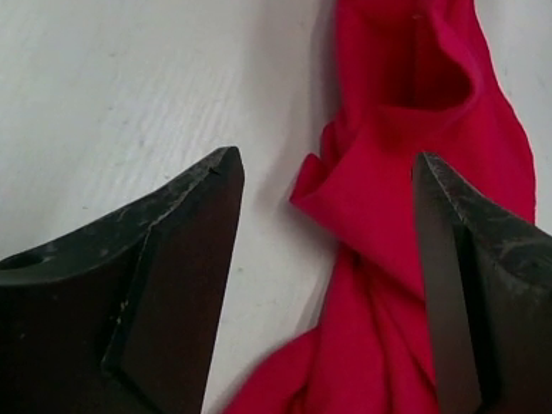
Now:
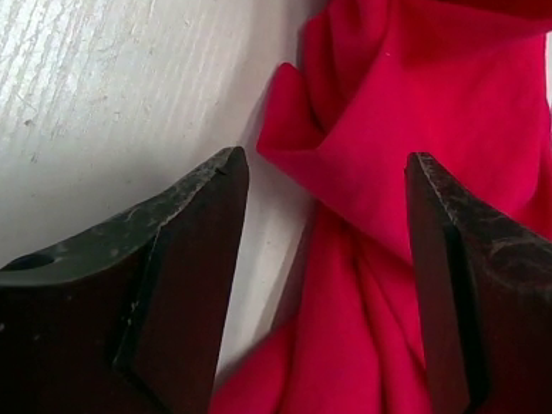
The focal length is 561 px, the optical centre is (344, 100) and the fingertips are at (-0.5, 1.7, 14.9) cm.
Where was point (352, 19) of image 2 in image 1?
[343, 120]
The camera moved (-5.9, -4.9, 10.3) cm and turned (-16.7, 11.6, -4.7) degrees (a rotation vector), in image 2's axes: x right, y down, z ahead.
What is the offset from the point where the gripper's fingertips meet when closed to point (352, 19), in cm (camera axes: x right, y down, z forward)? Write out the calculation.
Match in image 1: (343, 120)
Lens distortion: small
Corrected for the turn = (343, 120) rotated by (16.7, -11.6, 4.7) degrees = (230, -54)
Parallax in x = 230 - 352 = -122 px
Pixels from centre = 230 - 344 = -114 px
Depth = (focal length · move right - pixels from centre · move ahead) / parallax = (561 · (-5.9) - (-114) · 10.3) / (-122) = (-3309.9 - (-1174.2)) / (-122) = -2135.7 / (-122) = 17.5 cm
Right of the camera = (x - centre x) · depth / focal length = (352 - 344) · 17.5 / 561 = 0.2 cm
Down from the camera = (y - centre y) · depth / focal length = (19 - 100) · 17.5 / 561 = -2.5 cm
Offset = (right, down, depth) - fingertips = (0.2, -2.5, 17.5) - (-0.5, 1.7, 14.9) = (0.7, -4.2, 2.6) cm
Between the fingers? no
